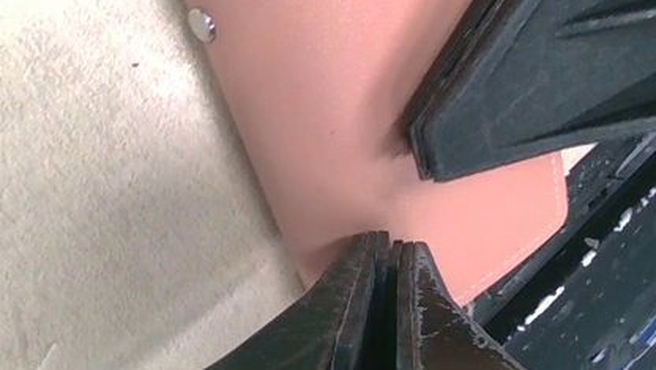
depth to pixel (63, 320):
14.3cm
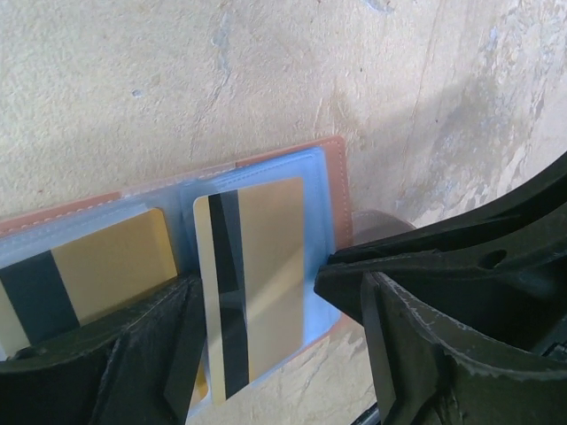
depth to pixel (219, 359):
15.6cm
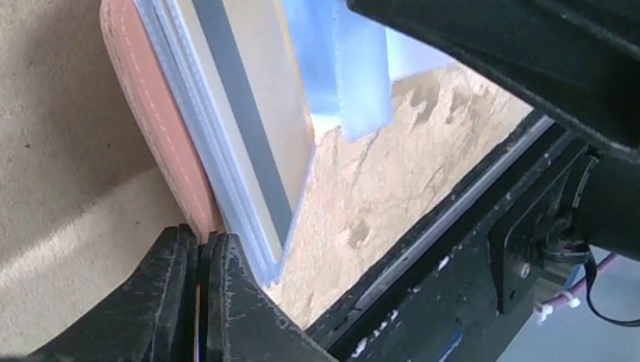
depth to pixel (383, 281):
29.6cm
